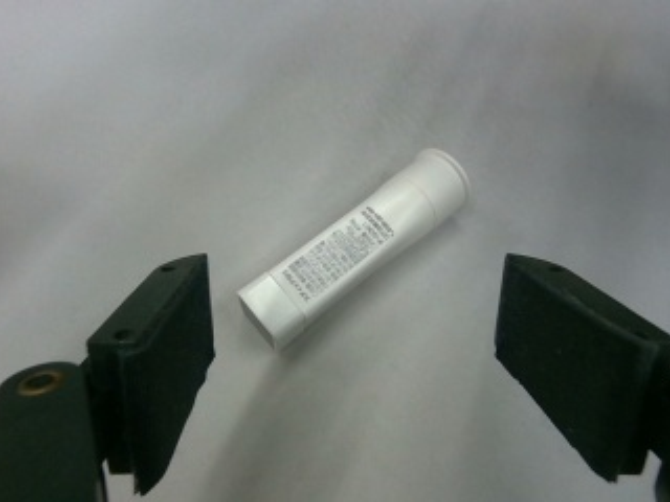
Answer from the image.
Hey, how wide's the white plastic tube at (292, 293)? 0.8 inches
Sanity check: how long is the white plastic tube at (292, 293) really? 3.6 inches
